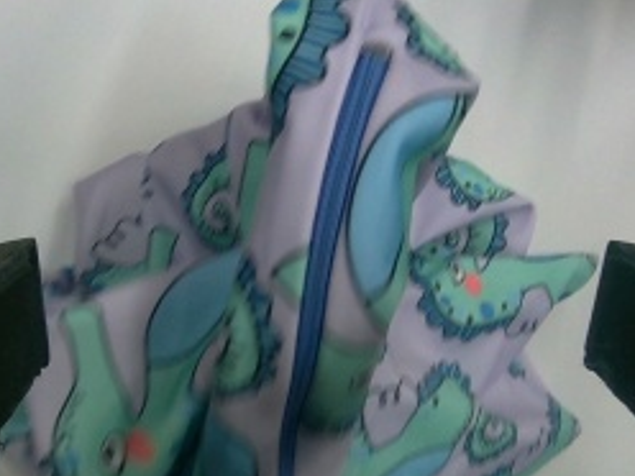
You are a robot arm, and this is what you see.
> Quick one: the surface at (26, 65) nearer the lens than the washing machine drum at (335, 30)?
not in the image
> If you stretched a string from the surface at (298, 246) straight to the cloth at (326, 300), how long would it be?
about 1.0 cm
